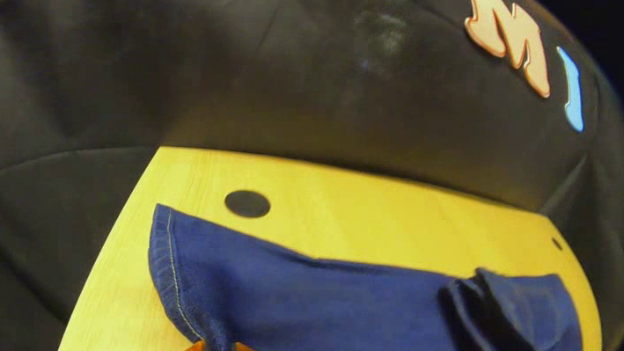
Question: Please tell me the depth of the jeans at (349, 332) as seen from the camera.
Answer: Its depth is about 18.8 centimetres.

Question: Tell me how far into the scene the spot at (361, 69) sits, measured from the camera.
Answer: Maybe 35.2 centimetres.

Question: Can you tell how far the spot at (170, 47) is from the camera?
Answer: The camera is 29.3 centimetres from the spot at (170, 47).

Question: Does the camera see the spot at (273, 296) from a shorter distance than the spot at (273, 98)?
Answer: Yes

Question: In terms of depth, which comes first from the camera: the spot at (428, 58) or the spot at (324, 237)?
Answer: The spot at (324, 237) is in front.

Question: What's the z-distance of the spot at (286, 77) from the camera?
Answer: It's about 35.0 centimetres away.

